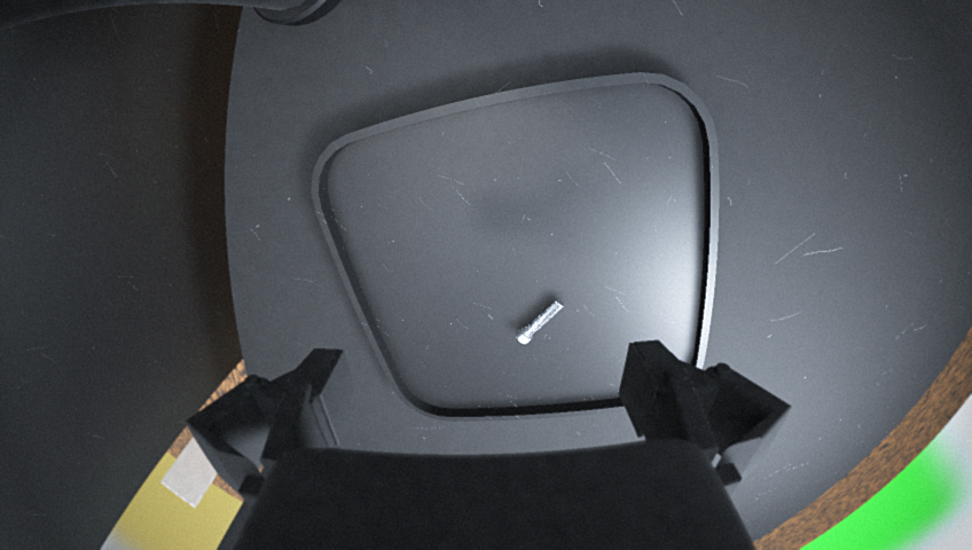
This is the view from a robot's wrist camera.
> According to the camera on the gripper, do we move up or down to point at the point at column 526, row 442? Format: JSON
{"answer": "down"}
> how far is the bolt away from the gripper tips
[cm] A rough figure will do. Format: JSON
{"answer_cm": 18}
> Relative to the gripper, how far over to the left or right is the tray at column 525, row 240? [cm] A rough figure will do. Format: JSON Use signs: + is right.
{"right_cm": 3}
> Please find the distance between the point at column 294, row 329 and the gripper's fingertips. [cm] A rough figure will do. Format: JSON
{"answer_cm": 32}
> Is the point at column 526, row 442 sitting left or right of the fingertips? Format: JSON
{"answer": "right"}
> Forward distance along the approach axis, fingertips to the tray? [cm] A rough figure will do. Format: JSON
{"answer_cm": 16}
